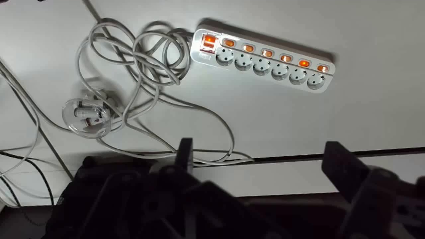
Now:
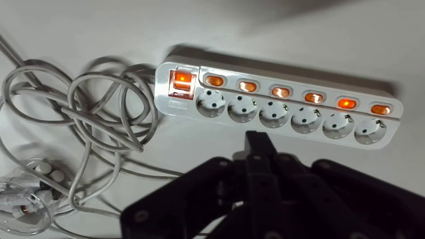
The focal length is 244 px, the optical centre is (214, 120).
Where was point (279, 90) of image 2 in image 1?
[265, 52]
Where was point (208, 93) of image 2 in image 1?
[223, 50]
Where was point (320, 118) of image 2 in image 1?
[288, 71]
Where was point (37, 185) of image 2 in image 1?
[101, 104]
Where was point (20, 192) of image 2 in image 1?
[90, 108]
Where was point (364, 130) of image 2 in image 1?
[314, 82]
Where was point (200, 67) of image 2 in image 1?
[221, 34]
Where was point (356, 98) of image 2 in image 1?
[309, 60]
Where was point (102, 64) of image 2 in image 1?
[155, 25]
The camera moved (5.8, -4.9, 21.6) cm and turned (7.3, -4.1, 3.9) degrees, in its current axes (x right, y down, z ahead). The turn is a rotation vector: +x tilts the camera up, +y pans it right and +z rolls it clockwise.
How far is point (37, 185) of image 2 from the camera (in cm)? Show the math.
Match in image 1: (101, 104)
Lens distortion: small
With the camera's turn undone = (101, 104) rotated by (-7.3, 4.1, -3.9) degrees = (122, 142)
Shift in x = 122 − 37 = 85 px
Pixels from centre = 122 − 214 = -92 px
Depth = (focal length × move right − pixels from centre × move ahead) ÷ shift = (244 × 5.8 − (-92) × 21.6) ÷ 85 = (1415.2 − (-1987.2)) ÷ 85 = 3402.4 ÷ 85 = 40.0 cm
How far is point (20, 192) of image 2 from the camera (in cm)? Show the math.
Match in image 1: (90, 108)
Lens distortion: small
With the camera's turn undone = (90, 108) rotated by (-7.3, 4.1, -3.9) degrees = (111, 147)
Shift in x = 111 − 20 = 91 px
Pixels from centre = 111 − 214 = -103 px
Depth = (focal length × move right − pixels from centre × move ahead) ÷ shift = (244 × 5.8 − (-103) × 21.6) ÷ 91 = (1415.2 − (-2224.8)) ÷ 91 = 3640 ÷ 91 = 40.0 cm
